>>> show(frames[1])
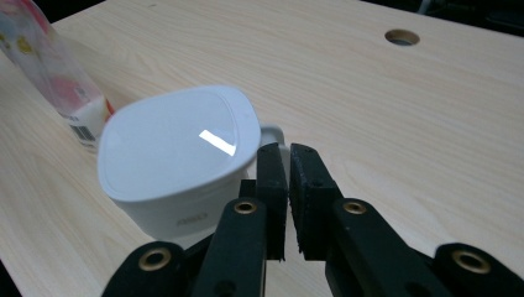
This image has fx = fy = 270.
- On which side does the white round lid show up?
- left
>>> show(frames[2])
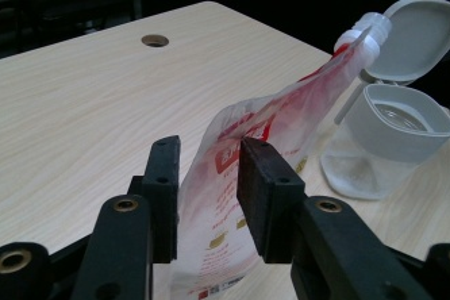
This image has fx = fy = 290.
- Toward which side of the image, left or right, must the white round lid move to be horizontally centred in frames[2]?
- left
